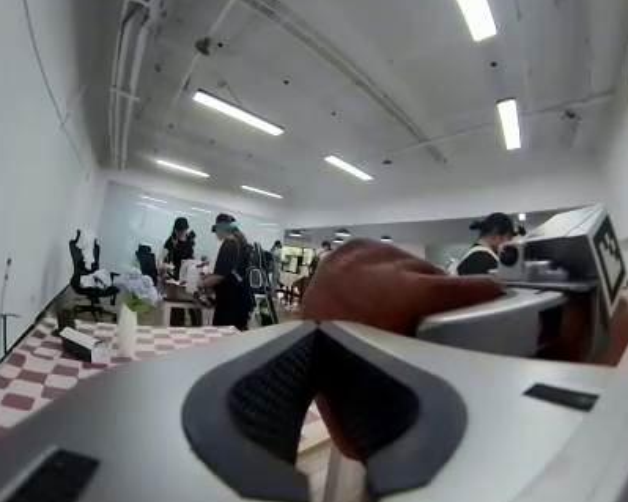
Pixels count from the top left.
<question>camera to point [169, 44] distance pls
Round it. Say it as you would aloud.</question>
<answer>one hundred ninety-three centimetres</answer>
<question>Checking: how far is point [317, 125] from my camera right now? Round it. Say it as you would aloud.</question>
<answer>three hundred forty-five centimetres</answer>
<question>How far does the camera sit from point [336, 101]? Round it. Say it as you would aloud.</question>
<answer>two hundred eighty-five centimetres</answer>
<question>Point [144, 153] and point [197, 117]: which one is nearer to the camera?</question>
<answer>point [197, 117]</answer>
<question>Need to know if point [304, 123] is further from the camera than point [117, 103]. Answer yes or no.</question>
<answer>yes</answer>
